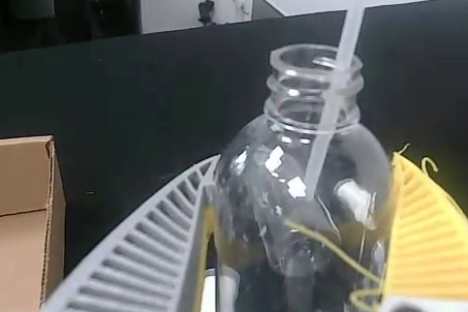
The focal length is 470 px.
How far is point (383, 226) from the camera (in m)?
0.105
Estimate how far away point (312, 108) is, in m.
0.104
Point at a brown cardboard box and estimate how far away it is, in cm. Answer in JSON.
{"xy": [20, 199], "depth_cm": 28.8}
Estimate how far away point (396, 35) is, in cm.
61.9
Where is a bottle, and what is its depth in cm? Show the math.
Position in the image: (283, 308)
Endpoints: (212, 200), (393, 200)
Span in pixels = 393 - 212 = 181 px
Actual span ≈ 4.1 cm
Distance = focal length * actual span / span in pixels = 470 * 4.1 / 181 = 10.6 cm
